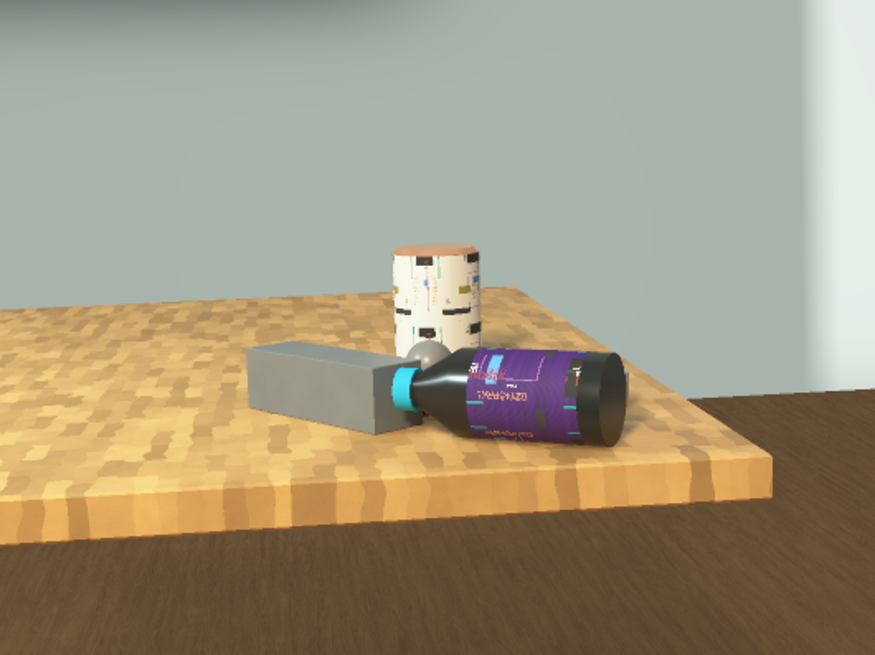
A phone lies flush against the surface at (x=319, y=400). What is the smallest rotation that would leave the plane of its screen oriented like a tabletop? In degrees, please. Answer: 90°
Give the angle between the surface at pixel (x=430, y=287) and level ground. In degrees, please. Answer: 90°
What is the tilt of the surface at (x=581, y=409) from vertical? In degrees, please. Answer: 3°
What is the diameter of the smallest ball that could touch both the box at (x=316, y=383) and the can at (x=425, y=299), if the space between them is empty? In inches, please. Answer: 4.4 inches
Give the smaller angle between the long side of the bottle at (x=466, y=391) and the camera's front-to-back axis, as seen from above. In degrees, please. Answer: 66°
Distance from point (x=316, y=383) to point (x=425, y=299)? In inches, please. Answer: 7.0 inches
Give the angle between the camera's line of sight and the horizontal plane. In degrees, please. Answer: 8°
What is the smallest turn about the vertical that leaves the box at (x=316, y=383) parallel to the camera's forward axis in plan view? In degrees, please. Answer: 42°
